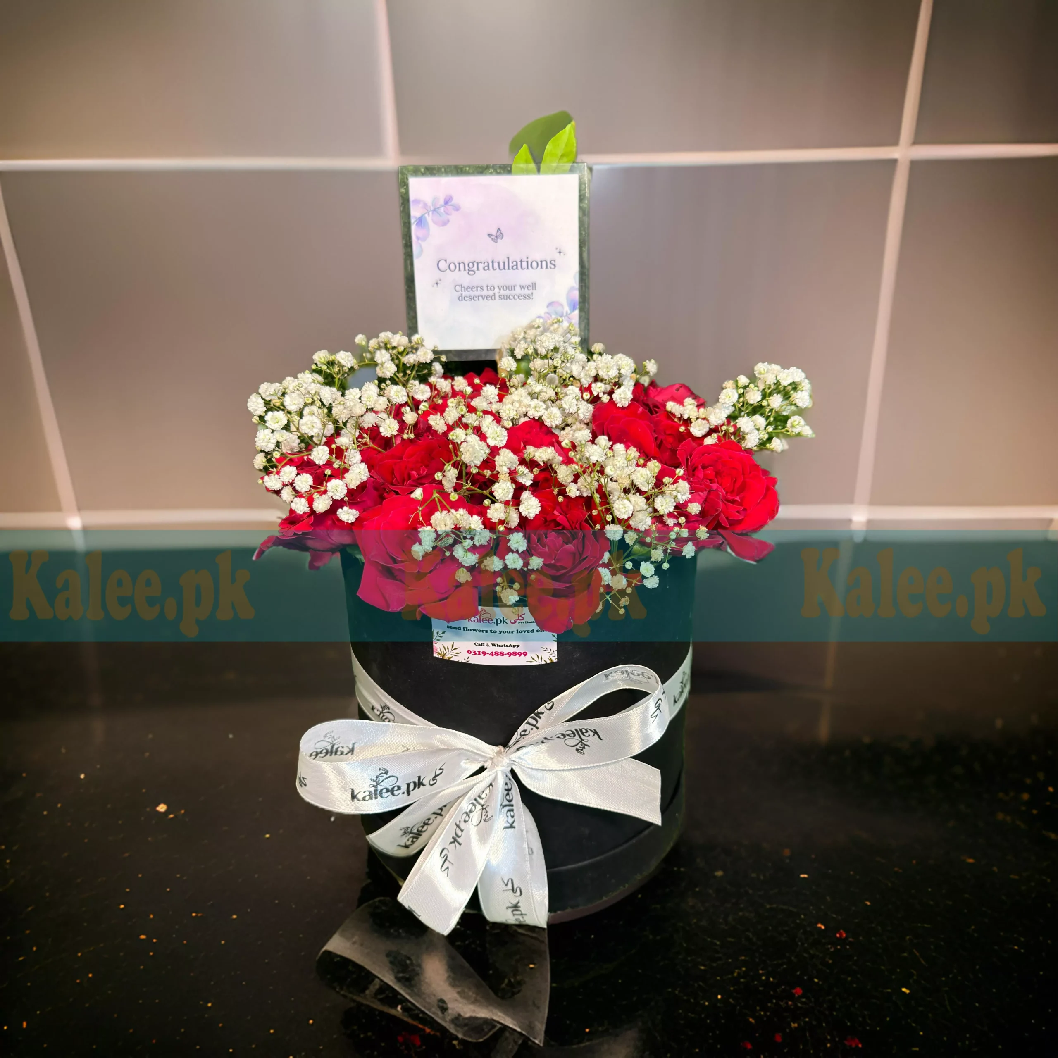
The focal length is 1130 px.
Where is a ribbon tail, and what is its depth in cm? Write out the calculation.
Pixel: (454, 857)
Edge pixels: (424, 923), (494, 770)
Size in pixels = √((494 - 424)² + (923 - 770)²) = 168 px
Physical size ≈ 8.9 cm
Depth = focal length · physical size / size in pixels = 1130 · 8.9 / 168 = 59.9 cm
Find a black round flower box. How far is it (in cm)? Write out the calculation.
Pixel: (513, 694)
Edge pixels: (342, 558), (678, 834)
Size in pixels = √((678 - 342)² + (834 - 558)²) = 435 px
Physical size ≈ 22.9 cm
Depth = focal length · physical size / size in pixels = 1130 · 22.9 / 435 = 59.5 cm
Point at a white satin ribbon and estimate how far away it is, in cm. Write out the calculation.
Pixel: (484, 787)
Edge pixels: (310, 803), (681, 705)
Size in pixels = √((681 - 310)² + (803 - 705)²) = 384 px
Physical size ≈ 20.3 cm
Depth = focal length · physical size / size in pixels = 1130 · 20.3 / 384 = 59.7 cm
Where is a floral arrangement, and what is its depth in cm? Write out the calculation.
Pixel: (518, 471)
Edge pixels: (256, 467), (811, 433)
Size in pixels = √((811 - 256)² + (467 - 433)²) = 556 px
Physical size ≈ 27.3 cm
Depth = focal length · physical size / size in pixels = 1130 · 27.3 / 556 = 55.5 cm
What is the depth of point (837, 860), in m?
0.682
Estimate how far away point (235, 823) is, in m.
0.709
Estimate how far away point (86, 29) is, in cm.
82.0
